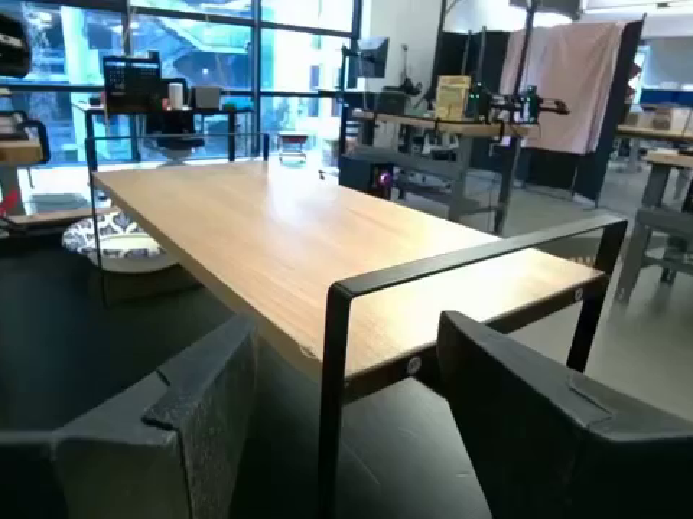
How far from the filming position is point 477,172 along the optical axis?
403.3 cm

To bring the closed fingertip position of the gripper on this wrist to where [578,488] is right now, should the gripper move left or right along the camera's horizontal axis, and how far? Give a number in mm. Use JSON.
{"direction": "right", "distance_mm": 27}

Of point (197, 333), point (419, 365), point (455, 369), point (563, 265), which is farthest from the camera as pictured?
point (197, 333)

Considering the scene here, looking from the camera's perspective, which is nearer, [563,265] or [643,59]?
[563,265]

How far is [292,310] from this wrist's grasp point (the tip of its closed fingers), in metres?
0.11

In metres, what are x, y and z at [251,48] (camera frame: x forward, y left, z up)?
(4.034, 0.830, 1.851)

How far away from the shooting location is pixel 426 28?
11.614 ft

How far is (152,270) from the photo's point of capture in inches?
23.19

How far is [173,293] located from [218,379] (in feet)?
1.87

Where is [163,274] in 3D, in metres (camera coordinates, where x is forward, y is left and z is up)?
(0.603, 0.242, -0.020)

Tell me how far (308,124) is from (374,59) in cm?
92.6

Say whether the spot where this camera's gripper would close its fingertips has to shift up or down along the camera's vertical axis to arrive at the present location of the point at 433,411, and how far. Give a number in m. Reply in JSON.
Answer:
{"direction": "down", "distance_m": 0.109}

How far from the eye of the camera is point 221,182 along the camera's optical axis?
0.47 m

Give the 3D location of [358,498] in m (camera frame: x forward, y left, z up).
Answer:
(0.295, -0.007, -0.151)

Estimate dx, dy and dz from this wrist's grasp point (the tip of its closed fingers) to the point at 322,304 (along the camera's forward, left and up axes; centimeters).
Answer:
(11.4, 1.5, -0.3)

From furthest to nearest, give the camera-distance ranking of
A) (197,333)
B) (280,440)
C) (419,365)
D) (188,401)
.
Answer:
(197,333) → (280,440) → (419,365) → (188,401)

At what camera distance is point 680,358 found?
2077 mm

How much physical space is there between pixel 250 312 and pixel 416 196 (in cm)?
364.9

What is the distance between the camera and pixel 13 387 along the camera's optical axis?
39.0 centimetres

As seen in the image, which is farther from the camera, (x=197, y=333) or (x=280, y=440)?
(x=197, y=333)

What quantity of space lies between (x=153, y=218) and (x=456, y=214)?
3.15 metres

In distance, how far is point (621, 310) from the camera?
249.2 cm

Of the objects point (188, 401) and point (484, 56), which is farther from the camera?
point (484, 56)

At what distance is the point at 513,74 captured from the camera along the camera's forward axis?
376.9 cm

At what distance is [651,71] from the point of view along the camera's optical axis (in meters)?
3.90

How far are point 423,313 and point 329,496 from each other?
85mm

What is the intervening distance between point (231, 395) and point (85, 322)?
20.19 inches
